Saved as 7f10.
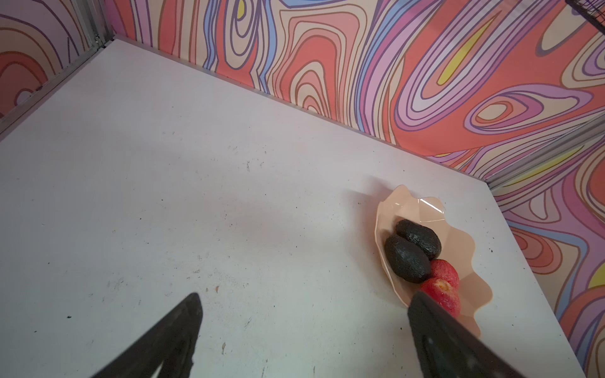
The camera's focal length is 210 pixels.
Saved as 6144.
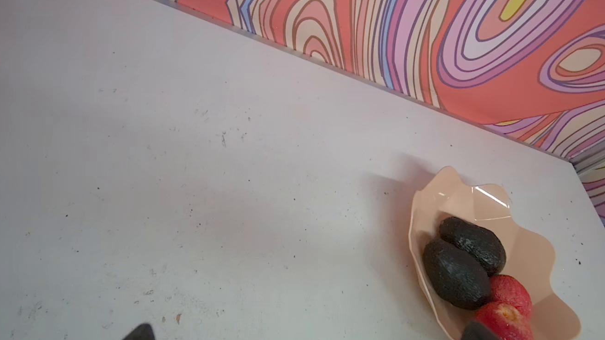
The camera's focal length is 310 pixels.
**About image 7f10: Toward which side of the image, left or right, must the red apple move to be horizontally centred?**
left

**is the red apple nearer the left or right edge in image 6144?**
right

